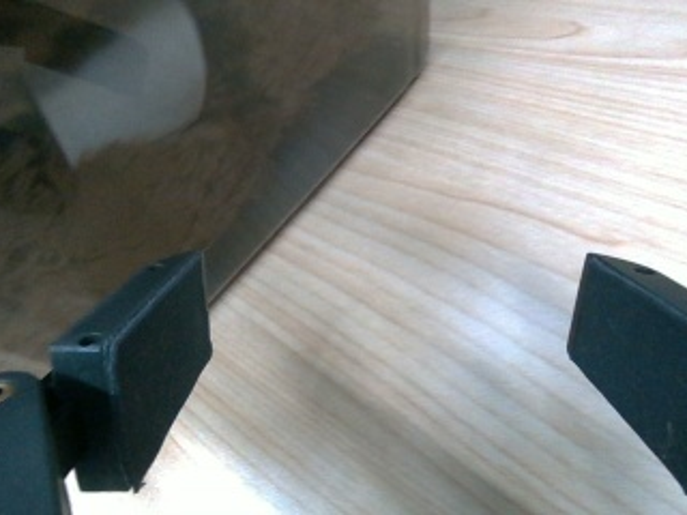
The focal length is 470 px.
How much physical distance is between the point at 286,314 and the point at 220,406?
0.034 metres

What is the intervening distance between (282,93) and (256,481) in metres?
0.110

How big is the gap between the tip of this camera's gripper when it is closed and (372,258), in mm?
44

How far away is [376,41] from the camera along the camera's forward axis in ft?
0.542

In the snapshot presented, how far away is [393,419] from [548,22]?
0.177 m

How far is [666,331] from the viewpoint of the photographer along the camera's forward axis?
7.3cm

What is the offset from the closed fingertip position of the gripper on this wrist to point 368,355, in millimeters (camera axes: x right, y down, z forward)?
(-1, 22, 26)

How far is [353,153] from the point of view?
184mm

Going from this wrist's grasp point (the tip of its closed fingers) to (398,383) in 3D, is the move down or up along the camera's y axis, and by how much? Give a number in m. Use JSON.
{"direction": "down", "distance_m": 0.029}

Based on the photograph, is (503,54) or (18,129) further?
(503,54)

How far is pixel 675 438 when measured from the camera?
71 mm

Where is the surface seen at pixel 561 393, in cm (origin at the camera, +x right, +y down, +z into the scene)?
(5.6, 3.5, 12.0)

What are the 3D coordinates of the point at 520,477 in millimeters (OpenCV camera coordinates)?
(43, 54, 113)

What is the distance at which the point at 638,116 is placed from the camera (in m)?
0.160

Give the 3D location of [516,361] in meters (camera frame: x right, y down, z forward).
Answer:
(0.047, 0.028, 0.127)

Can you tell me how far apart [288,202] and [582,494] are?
12.3cm

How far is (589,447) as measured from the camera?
0.370 ft

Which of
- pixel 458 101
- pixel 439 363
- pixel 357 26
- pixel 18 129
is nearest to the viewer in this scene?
pixel 18 129

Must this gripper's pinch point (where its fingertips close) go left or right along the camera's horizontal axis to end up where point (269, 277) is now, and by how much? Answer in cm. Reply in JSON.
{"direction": "left", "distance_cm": 3.4}

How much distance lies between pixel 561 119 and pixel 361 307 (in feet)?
0.329

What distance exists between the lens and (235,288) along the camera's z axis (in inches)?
6.38

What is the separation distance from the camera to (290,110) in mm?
147

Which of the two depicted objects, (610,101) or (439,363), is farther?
(610,101)

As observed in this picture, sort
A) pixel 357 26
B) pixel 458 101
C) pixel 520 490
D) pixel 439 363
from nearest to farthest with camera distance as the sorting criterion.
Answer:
pixel 520 490, pixel 439 363, pixel 357 26, pixel 458 101

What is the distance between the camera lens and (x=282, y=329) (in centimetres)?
14.9

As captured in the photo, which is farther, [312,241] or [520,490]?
[312,241]

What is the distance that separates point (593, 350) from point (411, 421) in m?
0.054
